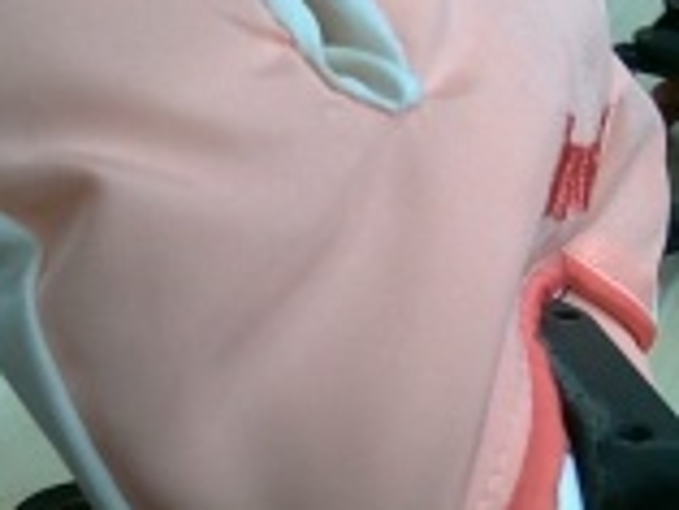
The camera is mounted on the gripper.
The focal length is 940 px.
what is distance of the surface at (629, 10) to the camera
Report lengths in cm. ~52.8cm.
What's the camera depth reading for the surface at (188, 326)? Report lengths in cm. ~6.8cm.
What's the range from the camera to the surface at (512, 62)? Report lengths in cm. ~8.9cm.
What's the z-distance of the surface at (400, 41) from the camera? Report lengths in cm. ~8.1cm.
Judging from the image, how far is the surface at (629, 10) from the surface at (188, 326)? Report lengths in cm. ~50.9cm.
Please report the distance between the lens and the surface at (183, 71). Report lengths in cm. ~7.1cm.
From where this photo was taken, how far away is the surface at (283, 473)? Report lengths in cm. ~6.9cm.
